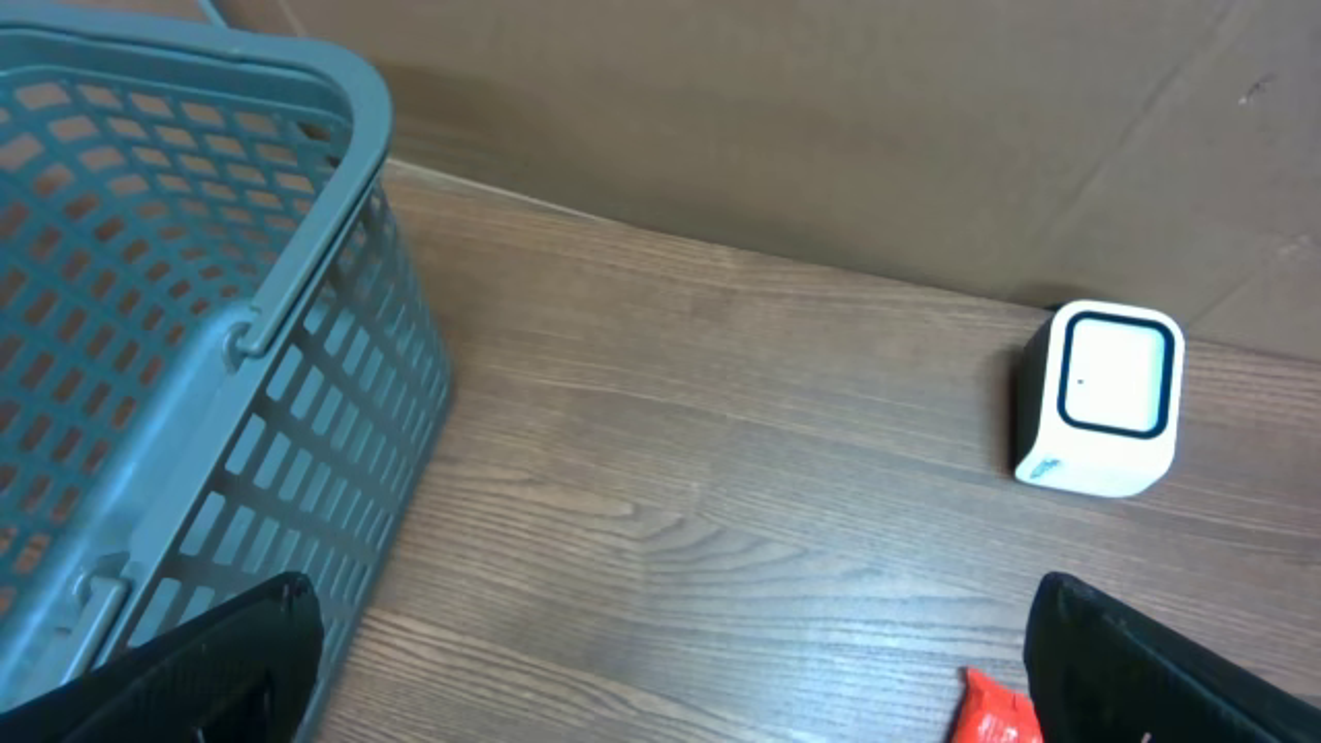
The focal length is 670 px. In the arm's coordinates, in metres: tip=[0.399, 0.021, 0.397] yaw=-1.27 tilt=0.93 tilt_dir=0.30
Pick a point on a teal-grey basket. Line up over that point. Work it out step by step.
Teal-grey basket: pixel (228, 364)
Spot straight below the gripper: (664, 696)
Offset right in the image ≈ -0.182 m
Offset up in the image ≈ 0.116 m
Image right, in the arm's axes = (cos(yaw), sin(yaw)) = (cos(-1.27), sin(-1.27)) = (0.296, -0.955)
Image up, in the arm's axes = (-sin(yaw), cos(yaw)) = (0.955, 0.296)
Move = offset right · image right + offset up · image up = -0.182 · (0.296, -0.955) + 0.116 · (0.955, 0.296) = (0.057, 0.208) m
New position = tip + move = (0.399, 0.021) + (0.057, 0.208) = (0.456, 0.229) m
Distance to move = √(0.057² + 0.208²) = 0.216 m
Lined up to begin with (within 0.02 m)? 0.216 ≥ 0.02, so no
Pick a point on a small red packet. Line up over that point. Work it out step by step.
Small red packet: pixel (987, 708)
Spot straight below the gripper: (664, 696)
Offset right in the image ≈ 0.213 m
Offset up in the image ≈ -0.008 m
Image right, in the arm's axes = (cos(yaw), sin(yaw)) = (cos(-1.27), sin(-1.27)) = (0.296, -0.955)
Image up, in the arm's axes = (-sin(yaw), cos(yaw)) = (0.955, 0.296)
Move = offset right · image right + offset up · image up = 0.213 · (0.296, -0.955) + (-0.008) · (0.955, 0.296) = (0.055, -0.206) m
New position = tip + move = (0.399, 0.021) + (0.055, -0.206) = (0.454, -0.185) m
Distance to move = √(0.055² + (-0.206)²) = 0.213 m
Lined up to begin with (within 0.02 m)? 0.213 ≥ 0.02, so no
